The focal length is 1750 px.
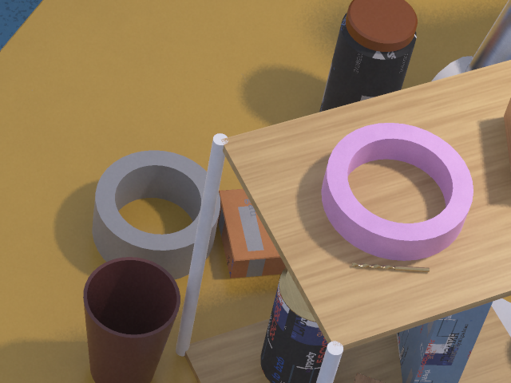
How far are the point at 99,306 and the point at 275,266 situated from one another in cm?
18.4

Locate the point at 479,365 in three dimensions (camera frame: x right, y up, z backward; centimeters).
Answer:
(19.5, -15.1, -152.1)

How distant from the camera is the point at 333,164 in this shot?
1.240 meters

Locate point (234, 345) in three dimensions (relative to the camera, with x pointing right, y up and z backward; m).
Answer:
(-0.018, -0.132, -1.500)

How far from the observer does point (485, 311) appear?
137.6 cm

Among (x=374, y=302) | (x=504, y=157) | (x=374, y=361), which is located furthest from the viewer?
(x=374, y=361)

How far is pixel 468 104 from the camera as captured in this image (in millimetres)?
1325

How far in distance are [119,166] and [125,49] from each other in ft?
0.618

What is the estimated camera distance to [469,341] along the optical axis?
4.629 feet

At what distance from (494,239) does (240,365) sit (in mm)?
322

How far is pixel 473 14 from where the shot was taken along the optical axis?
179.0 centimetres

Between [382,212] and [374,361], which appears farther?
[374,361]

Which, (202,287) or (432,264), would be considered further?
(202,287)

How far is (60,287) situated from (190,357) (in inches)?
5.21

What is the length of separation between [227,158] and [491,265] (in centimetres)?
20.4

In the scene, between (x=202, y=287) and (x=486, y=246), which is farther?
(x=202, y=287)

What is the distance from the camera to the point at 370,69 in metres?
1.568

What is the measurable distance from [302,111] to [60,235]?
0.278 metres

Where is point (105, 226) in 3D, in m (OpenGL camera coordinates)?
(-0.129, -0.030, -1.510)

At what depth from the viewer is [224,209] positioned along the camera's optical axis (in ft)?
5.121

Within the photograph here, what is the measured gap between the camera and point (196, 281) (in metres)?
1.406

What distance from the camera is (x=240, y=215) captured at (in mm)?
1559

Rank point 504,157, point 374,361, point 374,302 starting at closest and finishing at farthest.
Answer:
point 374,302, point 504,157, point 374,361
